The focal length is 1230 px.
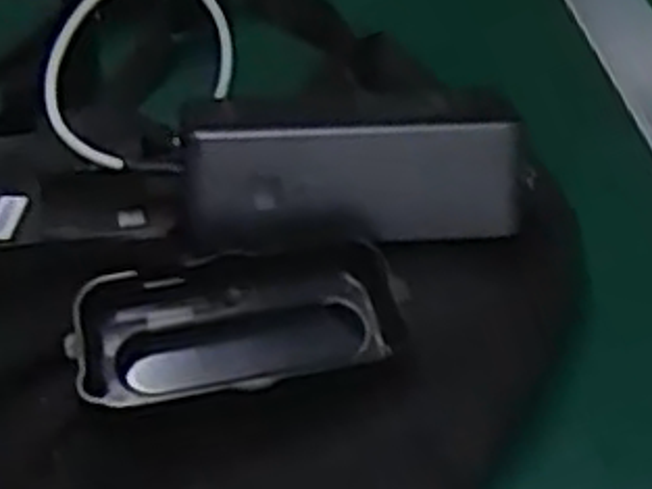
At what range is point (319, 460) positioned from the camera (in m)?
0.393

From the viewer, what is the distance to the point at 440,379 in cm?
41.4

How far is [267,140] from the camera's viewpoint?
1.460ft

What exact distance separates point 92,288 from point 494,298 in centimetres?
14.2

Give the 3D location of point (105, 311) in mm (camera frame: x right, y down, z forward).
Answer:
(-76, 23, 427)

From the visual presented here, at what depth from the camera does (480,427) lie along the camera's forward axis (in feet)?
1.346

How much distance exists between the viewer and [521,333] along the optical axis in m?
0.437

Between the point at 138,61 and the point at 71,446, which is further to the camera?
the point at 138,61

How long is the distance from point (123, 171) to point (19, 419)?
10.5 centimetres

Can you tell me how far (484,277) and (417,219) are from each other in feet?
0.110

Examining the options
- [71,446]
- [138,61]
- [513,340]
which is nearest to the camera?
[71,446]

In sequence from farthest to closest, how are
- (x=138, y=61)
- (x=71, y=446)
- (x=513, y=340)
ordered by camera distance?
(x=138, y=61), (x=513, y=340), (x=71, y=446)

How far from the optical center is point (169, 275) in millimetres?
434

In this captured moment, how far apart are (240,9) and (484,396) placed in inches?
11.47

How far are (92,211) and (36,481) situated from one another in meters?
0.115

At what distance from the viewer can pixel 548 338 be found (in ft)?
1.454

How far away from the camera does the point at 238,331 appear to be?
1.444 ft

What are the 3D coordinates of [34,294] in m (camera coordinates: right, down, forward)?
(-0.103, 0.018, 0.440)

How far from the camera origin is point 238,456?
391 mm

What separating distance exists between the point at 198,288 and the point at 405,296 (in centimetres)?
7.3

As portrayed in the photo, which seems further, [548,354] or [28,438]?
[548,354]

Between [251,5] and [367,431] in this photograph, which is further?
[251,5]

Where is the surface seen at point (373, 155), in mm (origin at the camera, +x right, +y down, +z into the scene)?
(18, -33, 450)
